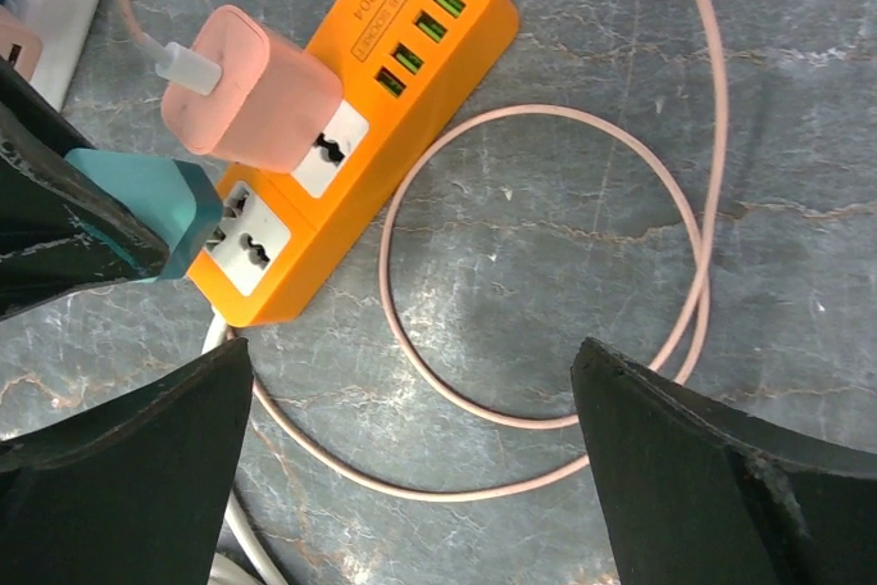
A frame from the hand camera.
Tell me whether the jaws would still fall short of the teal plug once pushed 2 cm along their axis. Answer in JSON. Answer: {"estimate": true}
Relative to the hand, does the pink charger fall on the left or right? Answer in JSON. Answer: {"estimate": "left"}
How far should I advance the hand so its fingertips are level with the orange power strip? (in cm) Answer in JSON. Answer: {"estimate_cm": 9.7}
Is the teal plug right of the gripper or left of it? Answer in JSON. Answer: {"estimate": "left"}
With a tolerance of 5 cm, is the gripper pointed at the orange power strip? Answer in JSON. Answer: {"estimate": true}
